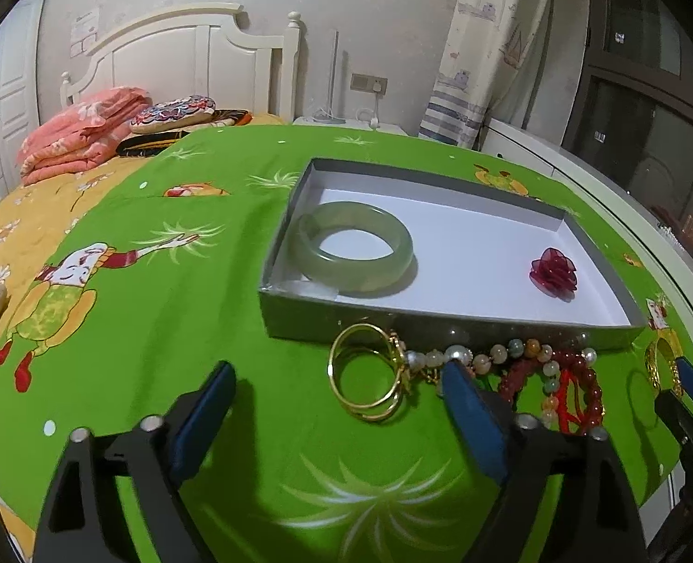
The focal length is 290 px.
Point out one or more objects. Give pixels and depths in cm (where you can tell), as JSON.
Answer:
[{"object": "red rose ornament", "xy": [553, 272], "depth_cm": 18.2}, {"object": "bead bracelets", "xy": [568, 391]}, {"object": "gold rings", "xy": [366, 376]}, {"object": "jade bangle", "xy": [353, 246]}]

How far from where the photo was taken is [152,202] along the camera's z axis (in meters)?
0.225

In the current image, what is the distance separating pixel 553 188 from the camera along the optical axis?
43.9 cm

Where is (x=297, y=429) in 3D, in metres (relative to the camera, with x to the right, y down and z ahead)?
(-0.020, 0.062, 0.107)

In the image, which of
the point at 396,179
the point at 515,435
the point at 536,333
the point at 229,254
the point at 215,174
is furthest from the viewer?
the point at 215,174

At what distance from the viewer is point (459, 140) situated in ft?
3.017

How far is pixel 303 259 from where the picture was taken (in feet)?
0.538

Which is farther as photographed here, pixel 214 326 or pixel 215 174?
pixel 215 174

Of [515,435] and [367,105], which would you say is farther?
[367,105]

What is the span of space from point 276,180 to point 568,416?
30.8cm

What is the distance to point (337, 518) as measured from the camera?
8.1 cm

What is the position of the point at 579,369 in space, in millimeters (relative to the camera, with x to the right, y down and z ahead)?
(148, 54, 131)

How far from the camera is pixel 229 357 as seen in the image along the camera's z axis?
12.7 cm

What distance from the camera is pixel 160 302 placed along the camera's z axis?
0.470 feet

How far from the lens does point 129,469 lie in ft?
0.144

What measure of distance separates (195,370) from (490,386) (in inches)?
5.78

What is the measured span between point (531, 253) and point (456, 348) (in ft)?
0.533

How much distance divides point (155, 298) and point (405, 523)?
0.572 ft
